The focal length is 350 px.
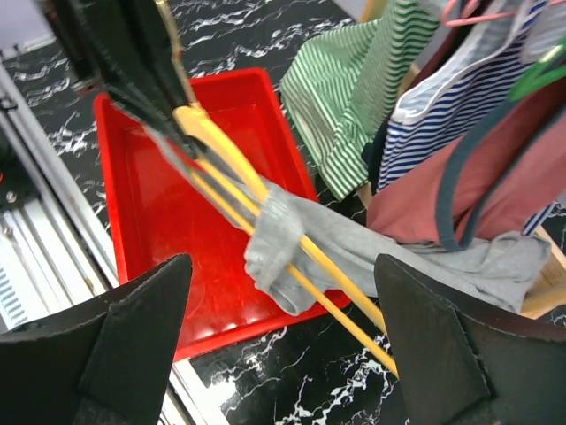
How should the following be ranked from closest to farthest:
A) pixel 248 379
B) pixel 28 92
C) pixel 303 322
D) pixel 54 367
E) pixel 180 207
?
pixel 54 367
pixel 248 379
pixel 303 322
pixel 180 207
pixel 28 92

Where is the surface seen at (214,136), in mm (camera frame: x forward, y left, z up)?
(210, 44, 48)

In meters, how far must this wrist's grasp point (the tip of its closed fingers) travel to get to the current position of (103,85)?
0.202

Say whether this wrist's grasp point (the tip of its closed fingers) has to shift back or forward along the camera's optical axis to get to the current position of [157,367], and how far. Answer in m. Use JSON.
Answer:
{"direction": "back", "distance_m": 0.041}

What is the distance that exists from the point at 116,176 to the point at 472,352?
1.781 ft

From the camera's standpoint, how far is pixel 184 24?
0.752 meters

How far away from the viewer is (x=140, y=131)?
2.039 feet

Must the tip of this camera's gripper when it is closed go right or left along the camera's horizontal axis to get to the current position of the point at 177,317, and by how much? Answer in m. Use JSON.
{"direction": "left", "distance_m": 0.039}

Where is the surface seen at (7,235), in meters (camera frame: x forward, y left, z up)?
(0.529, 0.431, -0.029)

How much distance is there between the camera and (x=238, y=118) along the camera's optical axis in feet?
2.158

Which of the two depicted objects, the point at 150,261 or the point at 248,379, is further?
the point at 150,261

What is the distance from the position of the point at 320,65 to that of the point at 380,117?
0.672 ft

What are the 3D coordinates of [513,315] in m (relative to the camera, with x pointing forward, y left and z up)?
(0.081, -0.054, -0.024)

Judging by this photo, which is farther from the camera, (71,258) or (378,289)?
(71,258)

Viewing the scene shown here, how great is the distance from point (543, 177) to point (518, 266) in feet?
0.411

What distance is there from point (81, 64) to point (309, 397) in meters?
0.469

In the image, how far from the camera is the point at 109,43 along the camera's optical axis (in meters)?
0.205

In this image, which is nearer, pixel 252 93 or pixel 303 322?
pixel 303 322

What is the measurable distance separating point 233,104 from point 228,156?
19.10 inches

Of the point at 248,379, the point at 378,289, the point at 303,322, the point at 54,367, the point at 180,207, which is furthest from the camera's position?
the point at 180,207

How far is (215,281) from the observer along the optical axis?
0.531 metres

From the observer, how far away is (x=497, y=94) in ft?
1.205

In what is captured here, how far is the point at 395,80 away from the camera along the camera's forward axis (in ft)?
1.514

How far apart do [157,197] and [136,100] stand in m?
0.343

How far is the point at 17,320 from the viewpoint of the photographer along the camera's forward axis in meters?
0.482

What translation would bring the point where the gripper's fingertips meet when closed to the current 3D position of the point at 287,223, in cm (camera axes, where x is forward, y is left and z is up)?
(7.0, -0.3, 1.5)

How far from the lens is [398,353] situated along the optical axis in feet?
0.390
